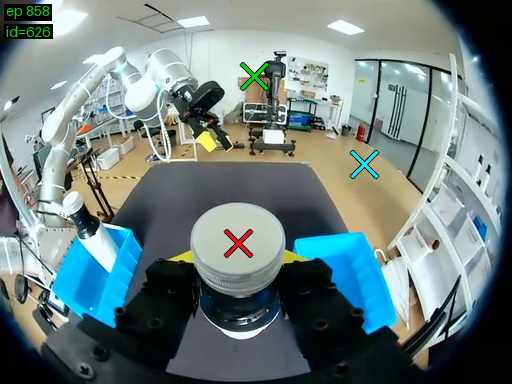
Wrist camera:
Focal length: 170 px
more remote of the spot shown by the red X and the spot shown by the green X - the spot shown by the green X
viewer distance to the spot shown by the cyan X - 8.0 feet
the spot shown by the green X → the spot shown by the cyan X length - 10.4 feet
